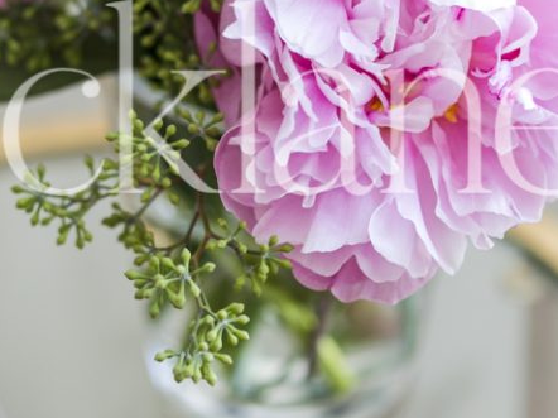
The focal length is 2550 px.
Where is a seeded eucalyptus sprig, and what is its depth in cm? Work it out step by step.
Position in the image: (163, 253)
Edge pixels: (94, 161), (248, 335)
Apparent span = √((248 - 94)² + (335 - 161)²) = 232 px
True span ≈ 5.8 cm
Depth = focal length × true span / apparent span = 2550 × 5.8 / 232 = 63.8 cm
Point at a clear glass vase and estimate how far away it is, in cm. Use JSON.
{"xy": [284, 352], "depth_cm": 79.4}
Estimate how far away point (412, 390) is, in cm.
85.3
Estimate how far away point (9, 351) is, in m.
0.881
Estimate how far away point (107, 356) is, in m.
0.884
